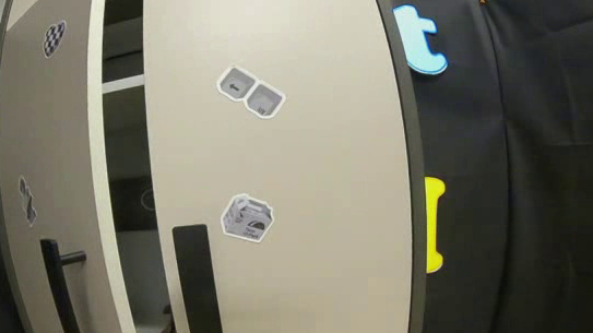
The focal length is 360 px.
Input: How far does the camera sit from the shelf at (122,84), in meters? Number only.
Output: 0.370
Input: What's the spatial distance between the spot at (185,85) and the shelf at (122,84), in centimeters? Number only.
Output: 10.6
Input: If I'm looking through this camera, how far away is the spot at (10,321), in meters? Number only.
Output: 0.672
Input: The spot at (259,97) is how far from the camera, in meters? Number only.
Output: 0.339
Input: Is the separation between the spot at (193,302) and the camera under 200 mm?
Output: No
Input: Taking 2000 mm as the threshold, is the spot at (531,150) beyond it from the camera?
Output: No
